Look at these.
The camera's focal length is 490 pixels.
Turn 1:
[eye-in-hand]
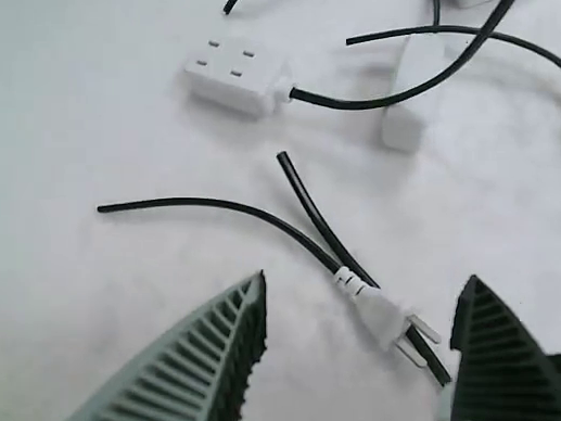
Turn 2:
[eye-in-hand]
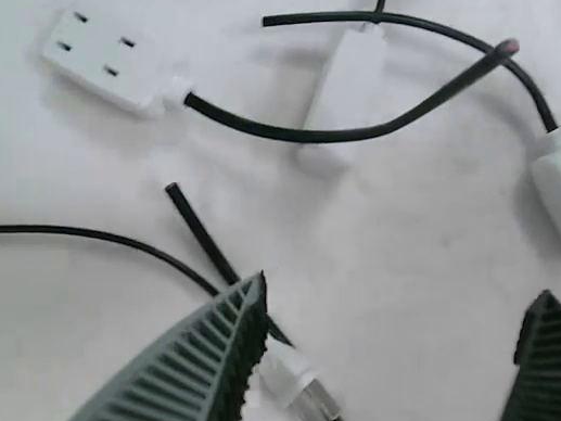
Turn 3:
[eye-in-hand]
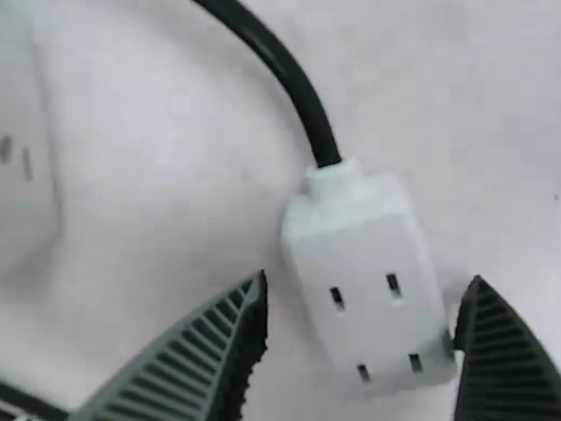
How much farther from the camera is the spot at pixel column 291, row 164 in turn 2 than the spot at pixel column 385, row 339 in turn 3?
9.0 centimetres

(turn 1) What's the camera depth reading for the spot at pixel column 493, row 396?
About 8.5 centimetres

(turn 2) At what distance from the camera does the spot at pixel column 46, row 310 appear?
About 20.9 centimetres

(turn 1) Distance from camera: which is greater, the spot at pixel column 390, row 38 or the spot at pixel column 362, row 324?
The spot at pixel column 390, row 38

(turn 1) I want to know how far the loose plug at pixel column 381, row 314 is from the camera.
About 20.4 centimetres

